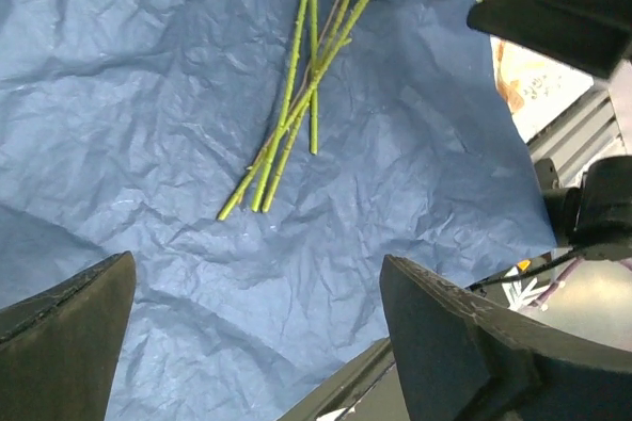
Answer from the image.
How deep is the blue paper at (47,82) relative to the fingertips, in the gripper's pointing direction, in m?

0.152 meters

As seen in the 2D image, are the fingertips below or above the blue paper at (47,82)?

Below

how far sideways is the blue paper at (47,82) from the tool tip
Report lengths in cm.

Left by 12.8 centimeters

